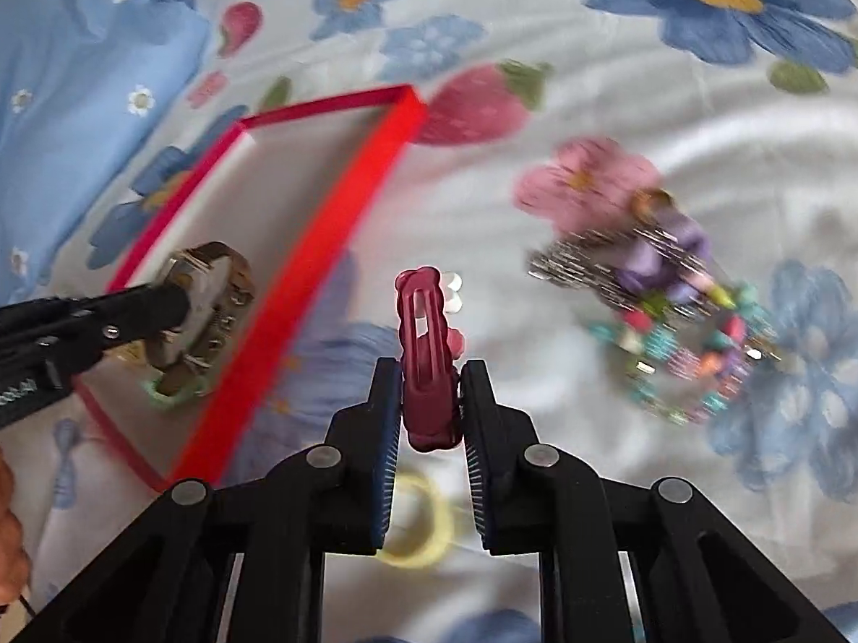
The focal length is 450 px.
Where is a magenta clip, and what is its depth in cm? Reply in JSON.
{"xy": [431, 415], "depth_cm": 10.7}
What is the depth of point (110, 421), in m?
0.222
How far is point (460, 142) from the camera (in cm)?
30.8
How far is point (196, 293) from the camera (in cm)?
17.7
